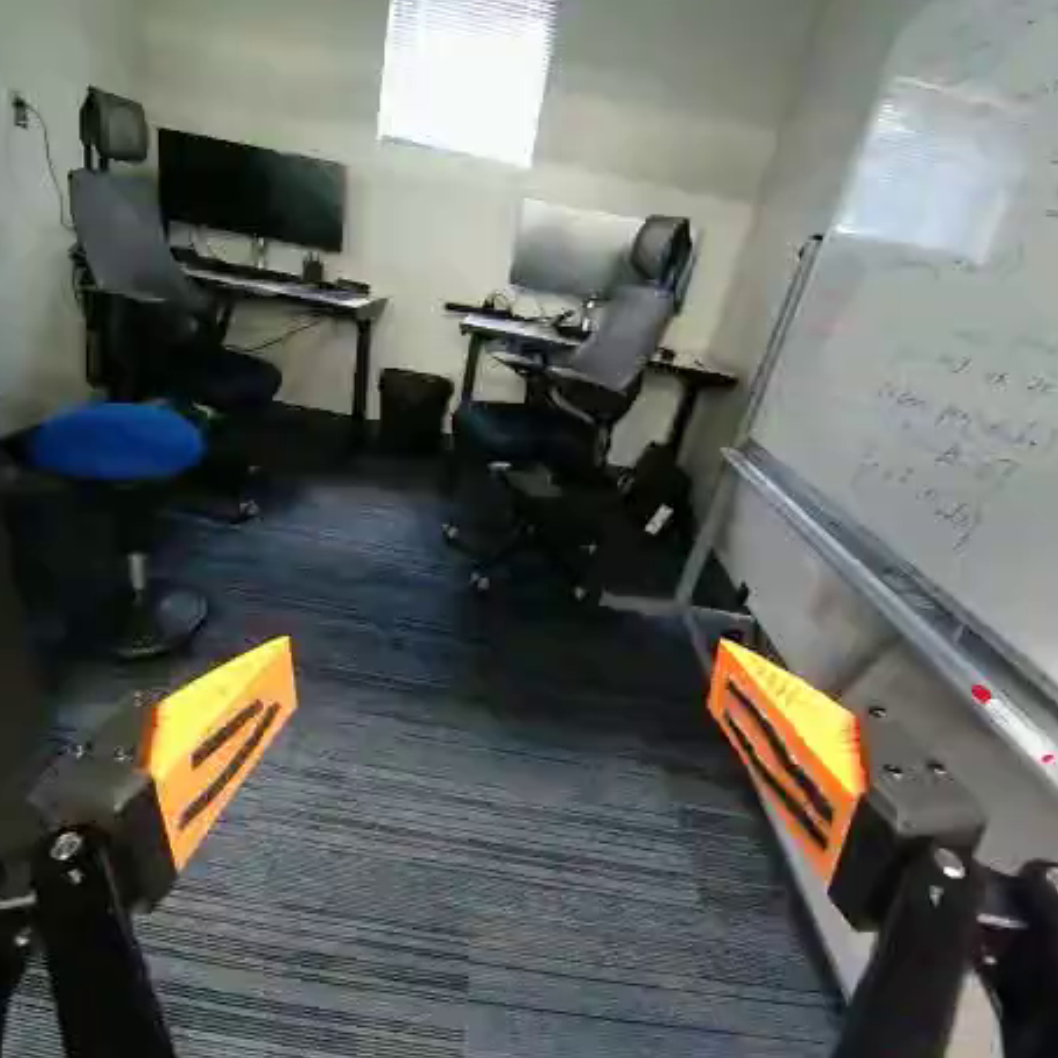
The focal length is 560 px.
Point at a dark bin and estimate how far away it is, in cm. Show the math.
Pixel: (413, 399)
Edge pixels: (417, 374), (417, 453)
Apparent span = 453 − 374 = 79 px
True span ≈ 40.5 cm
Depth = focal length × true span ÷ apparent span = 560 × 40.5 ÷ 79 = 287.1 cm
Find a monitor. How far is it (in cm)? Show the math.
Pixel: (227, 187)
Edge pixels: (158, 173), (344, 209)
Apparent span = √((344 − 158)² + (209 − 173)²) = 189 px
True span ≈ 81.2 cm
Depth = focal length × true span ÷ apparent span = 560 × 81.2 ÷ 189 = 240.6 cm
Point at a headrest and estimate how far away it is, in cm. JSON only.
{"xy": [113, 124], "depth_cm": 167.0}
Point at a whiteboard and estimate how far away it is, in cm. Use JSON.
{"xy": [993, 385], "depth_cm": 82.4}
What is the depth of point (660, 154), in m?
2.517
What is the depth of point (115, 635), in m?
1.357
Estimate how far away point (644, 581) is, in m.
2.203
